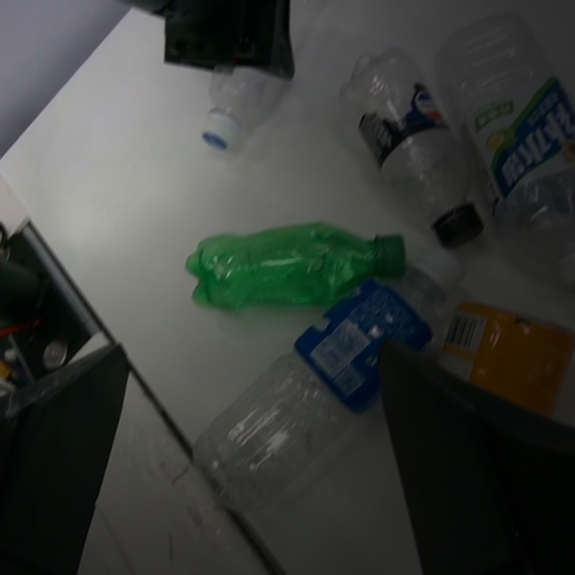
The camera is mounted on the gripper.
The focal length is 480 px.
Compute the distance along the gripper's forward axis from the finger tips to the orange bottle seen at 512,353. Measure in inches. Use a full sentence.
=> Ignoring sideways offset, the orange bottle seen at 512,353 is ahead of the fingertips along the tool axis by 1.8 inches.
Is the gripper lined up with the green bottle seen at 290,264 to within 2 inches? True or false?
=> false
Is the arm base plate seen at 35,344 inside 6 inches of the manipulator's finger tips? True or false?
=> false
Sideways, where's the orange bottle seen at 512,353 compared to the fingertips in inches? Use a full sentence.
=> With respect to the gripper tips, the lateral displacement of the orange bottle seen at 512,353 is 5.0 inches right.
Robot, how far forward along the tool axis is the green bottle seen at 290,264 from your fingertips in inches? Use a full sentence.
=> Counting only the direction the gripper points, the green bottle seen at 290,264 is ahead of the jaw tips by 5.8 inches.
